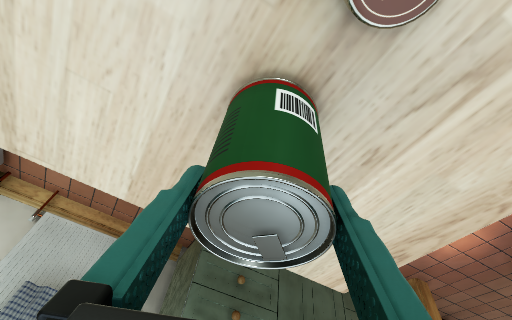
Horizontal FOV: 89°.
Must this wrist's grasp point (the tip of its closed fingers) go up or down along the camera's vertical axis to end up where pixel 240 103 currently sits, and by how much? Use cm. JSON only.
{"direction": "up", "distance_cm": 5.5}

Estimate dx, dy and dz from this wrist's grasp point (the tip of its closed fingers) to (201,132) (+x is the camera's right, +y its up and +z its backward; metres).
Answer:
(-0.058, 0.044, -0.086)

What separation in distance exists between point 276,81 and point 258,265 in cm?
12.4

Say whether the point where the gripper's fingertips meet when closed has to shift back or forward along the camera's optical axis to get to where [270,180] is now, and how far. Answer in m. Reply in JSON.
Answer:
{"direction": "back", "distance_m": 0.057}

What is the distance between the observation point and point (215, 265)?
147.1cm

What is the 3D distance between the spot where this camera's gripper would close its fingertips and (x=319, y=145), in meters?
0.04

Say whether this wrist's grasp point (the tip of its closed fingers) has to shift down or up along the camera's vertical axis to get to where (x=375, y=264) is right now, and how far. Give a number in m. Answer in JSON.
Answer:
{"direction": "down", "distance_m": 0.021}

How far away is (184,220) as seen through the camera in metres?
0.12

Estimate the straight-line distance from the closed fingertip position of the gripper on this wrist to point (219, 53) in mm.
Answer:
112

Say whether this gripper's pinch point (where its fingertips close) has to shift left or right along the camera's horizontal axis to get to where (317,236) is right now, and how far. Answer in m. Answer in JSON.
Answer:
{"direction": "right", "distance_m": 0.027}

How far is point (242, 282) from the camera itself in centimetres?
145.4

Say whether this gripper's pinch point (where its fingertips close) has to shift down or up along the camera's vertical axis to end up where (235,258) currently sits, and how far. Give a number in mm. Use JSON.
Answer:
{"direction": "down", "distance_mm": 41}

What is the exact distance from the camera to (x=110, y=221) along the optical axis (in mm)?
1871

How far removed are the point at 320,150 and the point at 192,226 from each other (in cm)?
8.2

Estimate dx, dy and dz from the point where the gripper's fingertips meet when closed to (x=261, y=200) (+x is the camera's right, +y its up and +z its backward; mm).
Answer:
(-3, -2, 43)

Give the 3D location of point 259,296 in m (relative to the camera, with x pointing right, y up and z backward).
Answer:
(0.020, -0.773, -1.489)

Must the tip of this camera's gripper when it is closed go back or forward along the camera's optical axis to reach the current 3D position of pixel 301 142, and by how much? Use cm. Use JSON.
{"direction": "back", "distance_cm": 2.9}

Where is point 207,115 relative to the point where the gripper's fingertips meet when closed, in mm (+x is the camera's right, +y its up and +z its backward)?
(-50, 58, -74)

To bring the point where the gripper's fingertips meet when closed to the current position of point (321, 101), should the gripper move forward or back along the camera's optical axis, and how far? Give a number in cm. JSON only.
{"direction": "forward", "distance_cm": 5.4}

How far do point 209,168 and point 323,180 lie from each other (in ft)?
0.19
